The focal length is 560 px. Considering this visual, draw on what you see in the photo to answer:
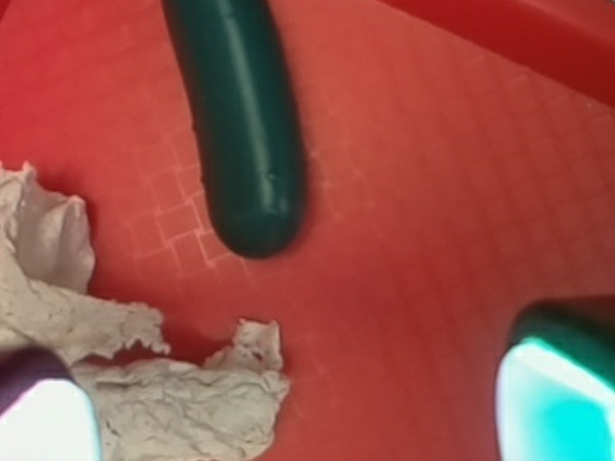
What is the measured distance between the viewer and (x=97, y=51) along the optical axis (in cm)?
14.7

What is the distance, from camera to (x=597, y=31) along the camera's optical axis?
0.432 ft

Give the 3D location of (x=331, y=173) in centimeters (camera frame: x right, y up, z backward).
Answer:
(0.6, 1.5, -14.7)

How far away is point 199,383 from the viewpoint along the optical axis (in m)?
0.135

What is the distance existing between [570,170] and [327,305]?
7.3 cm

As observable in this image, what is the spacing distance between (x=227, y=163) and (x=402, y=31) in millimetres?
60

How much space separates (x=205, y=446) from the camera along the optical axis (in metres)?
0.137

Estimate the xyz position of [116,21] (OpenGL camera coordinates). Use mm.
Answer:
(-52, 57, -148)

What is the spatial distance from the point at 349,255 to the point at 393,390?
0.119 ft

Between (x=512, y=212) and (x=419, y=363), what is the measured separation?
4.6 centimetres

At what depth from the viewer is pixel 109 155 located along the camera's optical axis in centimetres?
14.7

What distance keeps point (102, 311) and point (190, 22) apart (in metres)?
0.074

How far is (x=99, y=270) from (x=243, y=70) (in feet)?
0.211

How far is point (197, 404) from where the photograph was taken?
135 millimetres

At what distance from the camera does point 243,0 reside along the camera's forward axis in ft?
0.456

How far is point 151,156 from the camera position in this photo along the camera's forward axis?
0.148 meters

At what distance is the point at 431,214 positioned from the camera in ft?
0.479

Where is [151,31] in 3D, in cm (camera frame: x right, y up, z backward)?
(-4.2, 5.4, -14.8)
